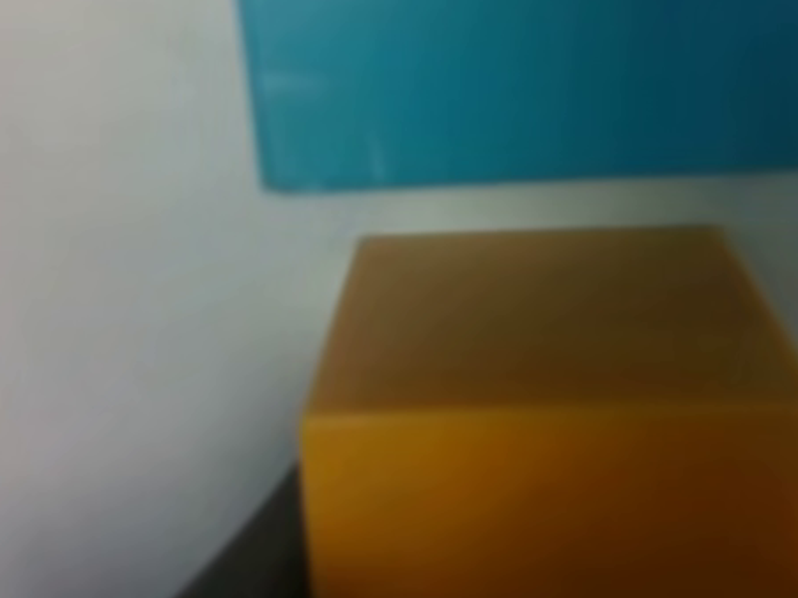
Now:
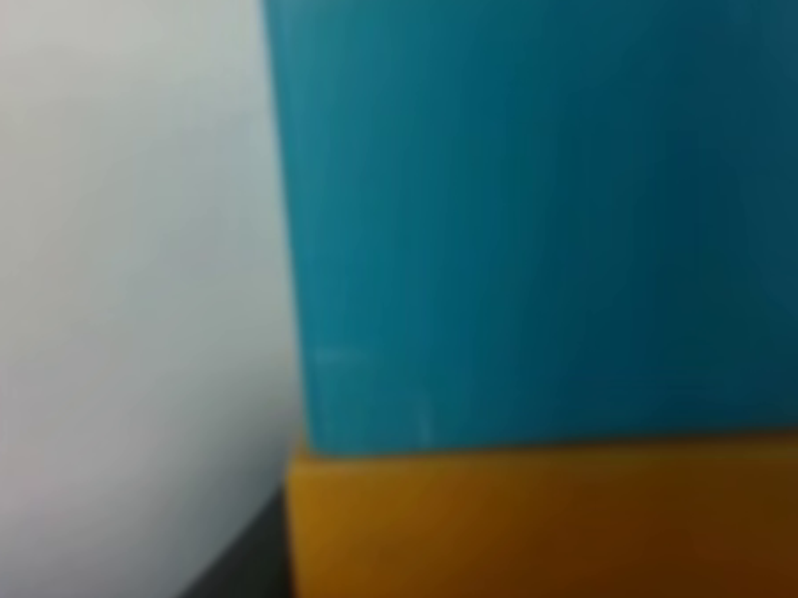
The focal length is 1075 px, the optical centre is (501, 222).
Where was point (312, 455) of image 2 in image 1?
moved
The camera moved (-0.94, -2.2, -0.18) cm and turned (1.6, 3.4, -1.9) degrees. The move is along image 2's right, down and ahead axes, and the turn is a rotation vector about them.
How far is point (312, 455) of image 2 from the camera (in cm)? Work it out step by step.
In image 1: it moved, so can't triangulate
Estimated depth ≈ 8.5 cm
